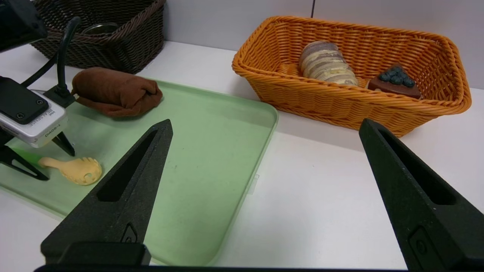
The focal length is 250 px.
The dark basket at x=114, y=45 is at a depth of 42 centimetres.
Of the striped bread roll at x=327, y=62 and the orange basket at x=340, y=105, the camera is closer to the orange basket.
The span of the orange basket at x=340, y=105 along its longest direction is 30 centimetres.
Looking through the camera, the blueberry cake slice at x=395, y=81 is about 34 centimetres away.
